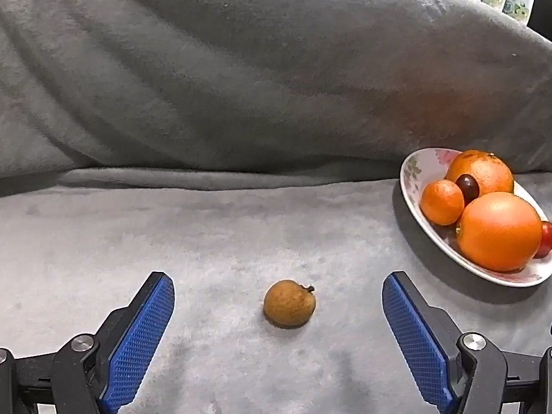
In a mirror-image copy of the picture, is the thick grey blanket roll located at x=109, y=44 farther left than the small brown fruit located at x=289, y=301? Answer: No.
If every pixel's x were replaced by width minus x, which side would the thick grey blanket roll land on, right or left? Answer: Right.
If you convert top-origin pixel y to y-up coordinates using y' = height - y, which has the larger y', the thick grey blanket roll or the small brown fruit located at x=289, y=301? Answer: The thick grey blanket roll.
